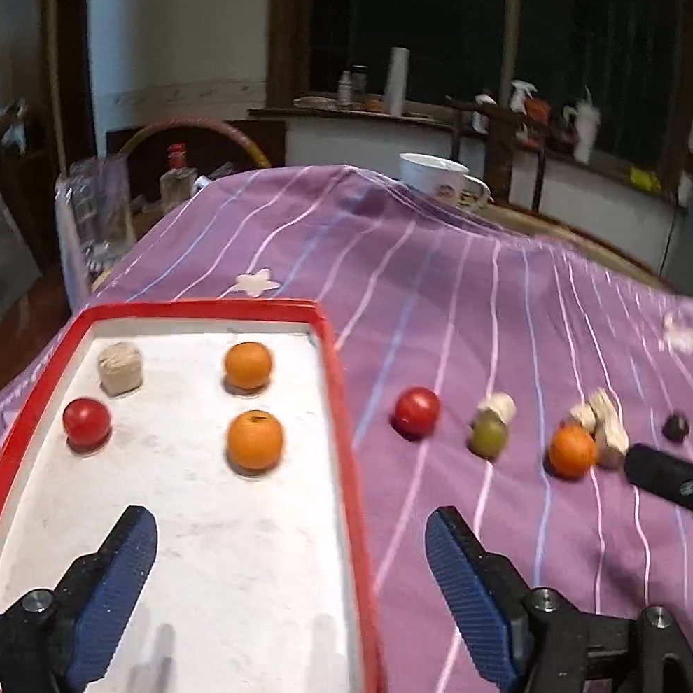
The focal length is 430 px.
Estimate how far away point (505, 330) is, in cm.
37.7
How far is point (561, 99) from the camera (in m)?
1.16
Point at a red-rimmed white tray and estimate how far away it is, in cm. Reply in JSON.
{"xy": [249, 634], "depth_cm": 17.7}
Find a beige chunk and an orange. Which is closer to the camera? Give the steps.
Beige chunk: at (120, 362), depth ~ 28.2 cm
Orange: at (253, 432), depth ~ 23.7 cm
Comparison: 23.7 < 28.2
Answer: orange
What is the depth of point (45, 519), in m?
0.22
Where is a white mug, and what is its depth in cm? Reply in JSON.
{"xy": [435, 176], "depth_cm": 52.5}
